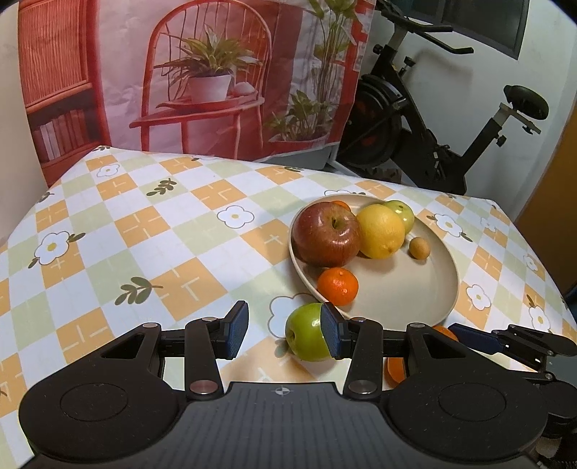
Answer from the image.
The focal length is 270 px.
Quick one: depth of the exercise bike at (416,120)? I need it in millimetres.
1011 millimetres
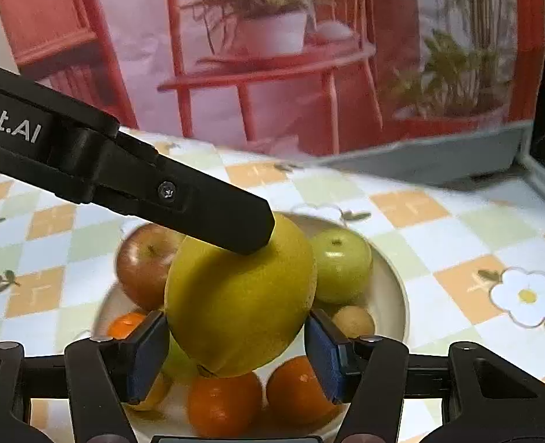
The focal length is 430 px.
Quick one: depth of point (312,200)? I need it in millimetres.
392 millimetres
